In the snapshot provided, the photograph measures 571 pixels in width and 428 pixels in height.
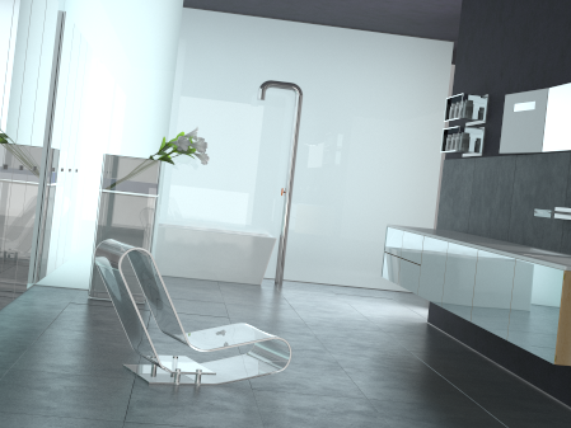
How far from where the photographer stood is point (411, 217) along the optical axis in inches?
654

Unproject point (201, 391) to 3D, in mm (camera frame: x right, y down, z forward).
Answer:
(-530, 1129, 7229)

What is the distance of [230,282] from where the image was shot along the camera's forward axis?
15213 millimetres

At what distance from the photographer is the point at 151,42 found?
1240 centimetres

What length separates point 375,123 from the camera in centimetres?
1652

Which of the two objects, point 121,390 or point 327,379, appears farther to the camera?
point 327,379

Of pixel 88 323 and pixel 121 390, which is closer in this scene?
pixel 121 390

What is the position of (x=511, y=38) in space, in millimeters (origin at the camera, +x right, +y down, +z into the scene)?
(2130, -1652, 10487)

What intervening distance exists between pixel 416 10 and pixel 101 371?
8185 millimetres

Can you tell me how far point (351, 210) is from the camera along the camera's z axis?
54.2ft

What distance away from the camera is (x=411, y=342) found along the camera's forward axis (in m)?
10.8

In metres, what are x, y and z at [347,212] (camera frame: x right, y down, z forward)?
(0.92, -0.02, 16.52)

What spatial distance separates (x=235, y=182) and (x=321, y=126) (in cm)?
149

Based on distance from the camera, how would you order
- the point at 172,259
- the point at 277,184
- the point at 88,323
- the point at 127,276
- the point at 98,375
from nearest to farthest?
1. the point at 98,375
2. the point at 88,323
3. the point at 127,276
4. the point at 172,259
5. the point at 277,184

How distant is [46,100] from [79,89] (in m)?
2.40

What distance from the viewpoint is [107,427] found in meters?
5.98

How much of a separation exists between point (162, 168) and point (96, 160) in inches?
28.2

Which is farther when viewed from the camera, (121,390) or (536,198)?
(536,198)

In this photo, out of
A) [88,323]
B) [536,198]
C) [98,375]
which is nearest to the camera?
[98,375]

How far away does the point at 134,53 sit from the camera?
12.4m

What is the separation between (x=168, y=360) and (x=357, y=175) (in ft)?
29.7

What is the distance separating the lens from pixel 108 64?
12.4m

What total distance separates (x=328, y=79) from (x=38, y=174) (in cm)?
839
